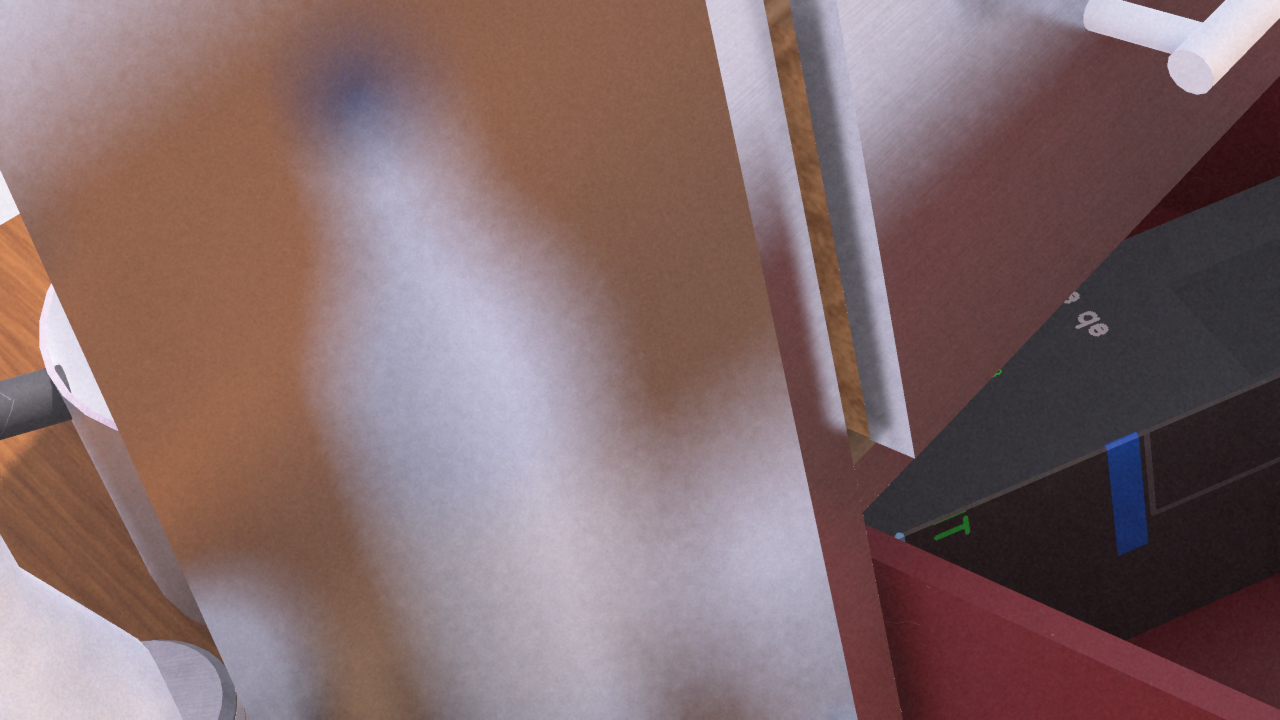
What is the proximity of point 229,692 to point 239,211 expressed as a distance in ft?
1.12

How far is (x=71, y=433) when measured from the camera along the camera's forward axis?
3.682ft

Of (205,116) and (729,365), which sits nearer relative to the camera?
(729,365)

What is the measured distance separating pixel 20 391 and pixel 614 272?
48.4 cm

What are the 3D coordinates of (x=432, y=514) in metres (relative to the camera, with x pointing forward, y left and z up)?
(0.677, 0.056, -0.042)

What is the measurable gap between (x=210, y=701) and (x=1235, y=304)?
1.423 ft

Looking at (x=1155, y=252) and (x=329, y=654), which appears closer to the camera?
(x=1155, y=252)

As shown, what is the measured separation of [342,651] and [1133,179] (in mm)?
320

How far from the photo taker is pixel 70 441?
1.12 metres

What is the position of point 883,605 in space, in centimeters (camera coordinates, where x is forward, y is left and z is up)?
(59.8, -5.8, -5.8)

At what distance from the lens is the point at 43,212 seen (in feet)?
2.38

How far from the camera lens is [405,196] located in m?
0.58

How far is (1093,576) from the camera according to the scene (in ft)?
2.21

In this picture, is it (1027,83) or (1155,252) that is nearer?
(1027,83)

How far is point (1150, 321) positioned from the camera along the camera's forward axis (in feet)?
2.22

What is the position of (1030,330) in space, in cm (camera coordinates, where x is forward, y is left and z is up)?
(56.7, -8.8, 0.7)

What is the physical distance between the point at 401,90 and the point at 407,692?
0.27 meters

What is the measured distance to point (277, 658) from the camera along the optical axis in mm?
830

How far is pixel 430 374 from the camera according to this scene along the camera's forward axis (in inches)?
24.64

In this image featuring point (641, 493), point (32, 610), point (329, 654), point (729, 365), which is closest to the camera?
point (729, 365)

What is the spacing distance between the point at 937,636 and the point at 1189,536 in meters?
0.12

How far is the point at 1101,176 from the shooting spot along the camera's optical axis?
0.57 metres

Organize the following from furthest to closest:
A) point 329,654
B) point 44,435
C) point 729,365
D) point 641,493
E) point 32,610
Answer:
point 44,435 > point 329,654 > point 32,610 > point 641,493 > point 729,365
